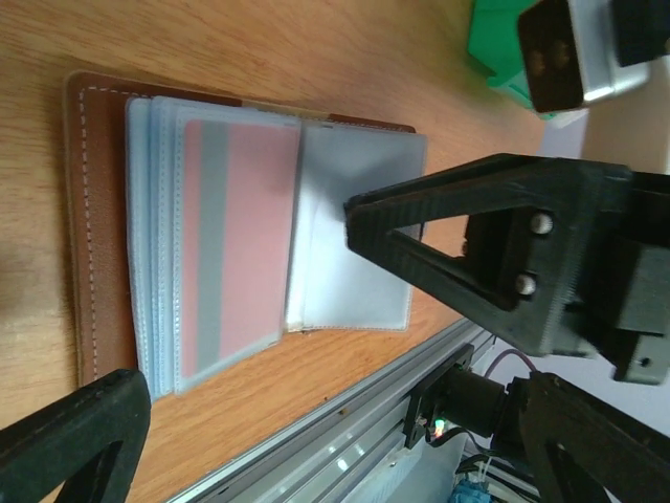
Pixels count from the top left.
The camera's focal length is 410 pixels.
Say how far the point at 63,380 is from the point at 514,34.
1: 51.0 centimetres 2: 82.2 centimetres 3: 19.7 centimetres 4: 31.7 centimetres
4
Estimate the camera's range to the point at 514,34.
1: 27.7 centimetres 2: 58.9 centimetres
1
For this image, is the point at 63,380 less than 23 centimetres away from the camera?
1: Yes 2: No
1
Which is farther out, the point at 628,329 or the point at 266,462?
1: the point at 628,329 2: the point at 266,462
2
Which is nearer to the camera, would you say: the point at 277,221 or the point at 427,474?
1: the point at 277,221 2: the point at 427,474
1
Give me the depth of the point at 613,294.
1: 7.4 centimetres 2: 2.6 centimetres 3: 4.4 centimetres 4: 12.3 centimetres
4
